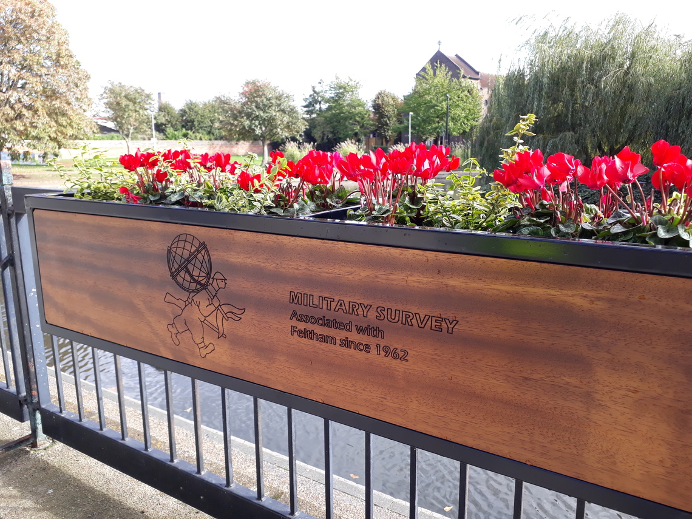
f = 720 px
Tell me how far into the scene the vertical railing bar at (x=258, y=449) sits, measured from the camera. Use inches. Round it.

Roughly 93 inches

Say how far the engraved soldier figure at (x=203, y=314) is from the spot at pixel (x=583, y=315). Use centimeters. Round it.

Roughly 119 centimeters

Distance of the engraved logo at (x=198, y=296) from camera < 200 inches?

Yes

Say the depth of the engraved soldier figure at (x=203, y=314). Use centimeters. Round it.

Roughly 231 centimeters

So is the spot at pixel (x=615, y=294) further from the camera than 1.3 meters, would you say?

Yes

